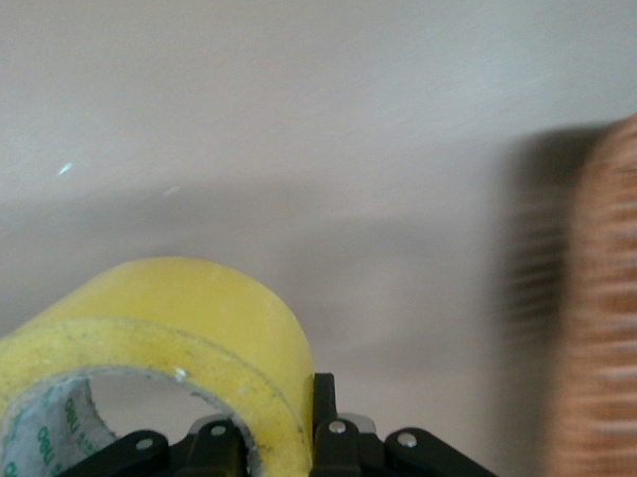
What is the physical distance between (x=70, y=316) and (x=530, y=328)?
281mm

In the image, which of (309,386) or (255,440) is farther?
(309,386)

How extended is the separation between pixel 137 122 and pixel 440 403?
0.283m

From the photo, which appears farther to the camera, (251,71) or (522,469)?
(522,469)

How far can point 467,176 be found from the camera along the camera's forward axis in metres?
0.264

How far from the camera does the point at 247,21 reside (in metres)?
0.246

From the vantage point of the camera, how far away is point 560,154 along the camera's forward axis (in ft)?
0.853

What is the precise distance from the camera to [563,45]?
0.817 ft

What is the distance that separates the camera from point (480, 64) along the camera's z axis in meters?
0.251

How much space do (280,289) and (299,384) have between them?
157mm

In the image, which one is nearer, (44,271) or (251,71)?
(251,71)

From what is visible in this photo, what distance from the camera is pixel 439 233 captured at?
27.2cm

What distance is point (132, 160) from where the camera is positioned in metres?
0.262

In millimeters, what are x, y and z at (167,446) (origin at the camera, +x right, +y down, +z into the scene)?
(-41, 56, 108)

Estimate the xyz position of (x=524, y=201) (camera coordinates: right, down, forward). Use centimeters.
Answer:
(13.3, -2.4, 26.6)

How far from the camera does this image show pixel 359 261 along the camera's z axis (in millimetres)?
277

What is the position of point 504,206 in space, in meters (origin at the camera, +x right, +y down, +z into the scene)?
(0.121, -0.021, 0.267)

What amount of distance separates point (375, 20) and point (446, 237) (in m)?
0.141

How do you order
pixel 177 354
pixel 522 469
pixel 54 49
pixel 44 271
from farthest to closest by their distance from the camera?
1. pixel 522 469
2. pixel 44 271
3. pixel 54 49
4. pixel 177 354

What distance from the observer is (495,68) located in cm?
25.2

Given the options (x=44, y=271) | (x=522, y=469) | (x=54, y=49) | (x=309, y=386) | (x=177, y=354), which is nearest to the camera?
(x=177, y=354)

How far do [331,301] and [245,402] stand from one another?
176 mm

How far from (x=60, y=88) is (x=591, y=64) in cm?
32.6
